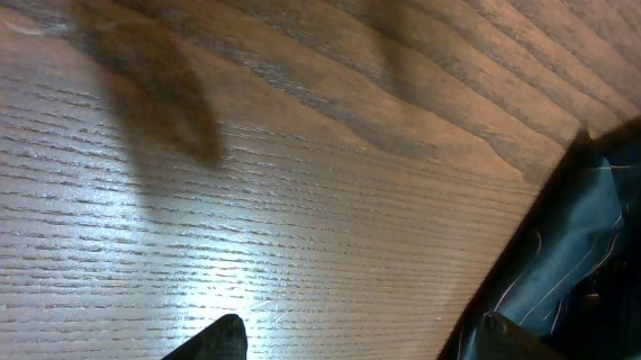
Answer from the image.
gripper tip distance to the fabric located at (603, 281): 184 mm.
